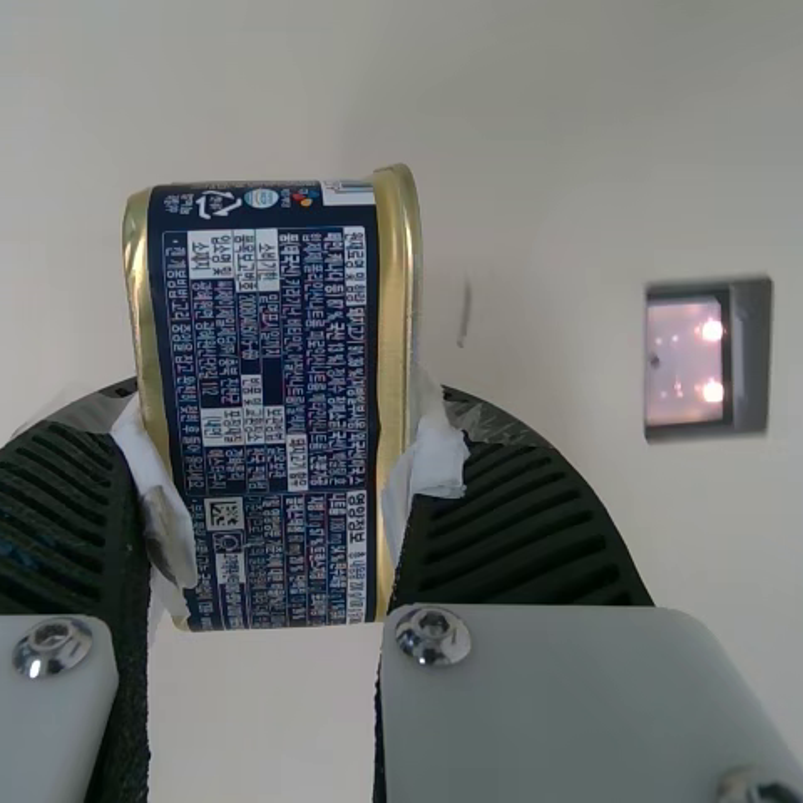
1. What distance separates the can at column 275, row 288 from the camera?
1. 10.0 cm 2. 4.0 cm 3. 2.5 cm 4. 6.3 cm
1. 10.0 cm
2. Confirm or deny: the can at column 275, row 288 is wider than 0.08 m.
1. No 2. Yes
1. No
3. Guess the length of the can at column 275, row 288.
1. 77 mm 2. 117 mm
1. 77 mm
